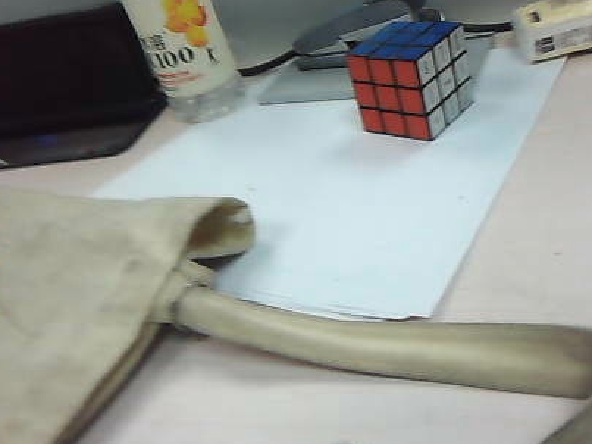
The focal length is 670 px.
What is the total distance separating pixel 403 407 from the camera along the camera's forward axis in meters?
0.261

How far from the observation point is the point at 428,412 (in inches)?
10.04

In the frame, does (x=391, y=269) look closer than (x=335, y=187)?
Yes

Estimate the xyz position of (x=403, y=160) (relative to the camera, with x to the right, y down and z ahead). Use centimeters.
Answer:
(6.7, -3.9, 41.6)

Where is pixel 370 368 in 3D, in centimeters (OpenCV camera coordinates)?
(3.1, 6.1, 27.8)

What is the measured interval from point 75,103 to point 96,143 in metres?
0.095

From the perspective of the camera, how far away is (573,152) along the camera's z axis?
36.8cm

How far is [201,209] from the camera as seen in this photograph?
1.175 ft

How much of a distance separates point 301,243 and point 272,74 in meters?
0.272

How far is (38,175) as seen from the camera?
562 millimetres

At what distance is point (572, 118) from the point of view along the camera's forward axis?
0.397 metres

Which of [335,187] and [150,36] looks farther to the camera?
[150,36]

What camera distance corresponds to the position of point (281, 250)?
0.375 meters

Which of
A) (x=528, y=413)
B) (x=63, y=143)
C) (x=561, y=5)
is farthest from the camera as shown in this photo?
(x=63, y=143)

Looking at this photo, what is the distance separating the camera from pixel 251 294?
0.350 meters

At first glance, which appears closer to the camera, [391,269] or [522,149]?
[391,269]

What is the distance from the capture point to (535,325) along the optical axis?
257 millimetres

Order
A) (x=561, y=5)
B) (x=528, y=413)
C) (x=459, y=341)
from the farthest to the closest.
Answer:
1. (x=561, y=5)
2. (x=459, y=341)
3. (x=528, y=413)

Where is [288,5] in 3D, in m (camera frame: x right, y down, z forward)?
(-0.006, -0.192, 0.596)

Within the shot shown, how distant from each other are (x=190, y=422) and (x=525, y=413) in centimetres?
13.9

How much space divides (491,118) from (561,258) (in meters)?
0.153

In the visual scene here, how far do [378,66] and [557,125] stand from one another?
0.117 m

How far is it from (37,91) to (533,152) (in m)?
0.480
